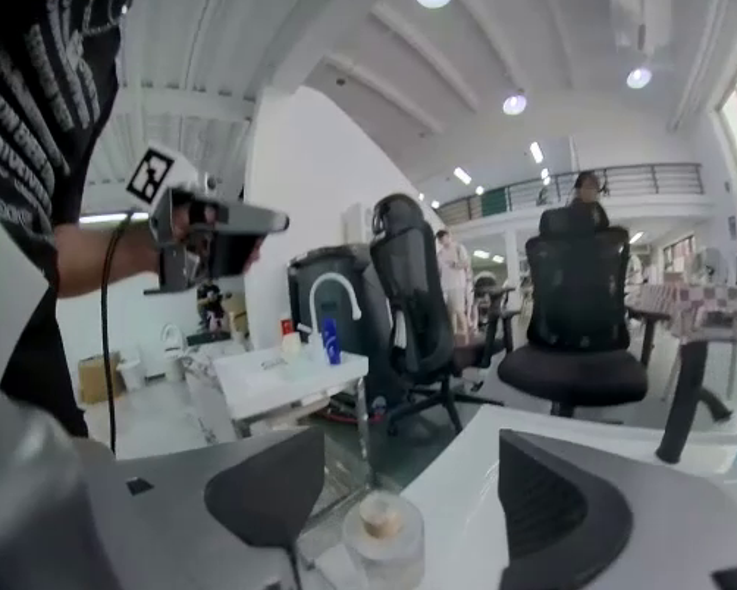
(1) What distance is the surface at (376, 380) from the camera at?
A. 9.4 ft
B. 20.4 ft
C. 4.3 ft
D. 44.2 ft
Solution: C. 4.3 ft
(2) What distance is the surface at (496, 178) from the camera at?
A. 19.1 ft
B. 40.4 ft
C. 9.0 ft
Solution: A. 19.1 ft
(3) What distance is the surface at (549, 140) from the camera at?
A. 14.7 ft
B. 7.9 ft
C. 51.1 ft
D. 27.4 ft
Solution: A. 14.7 ft
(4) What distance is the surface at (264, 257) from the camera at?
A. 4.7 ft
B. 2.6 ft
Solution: A. 4.7 ft
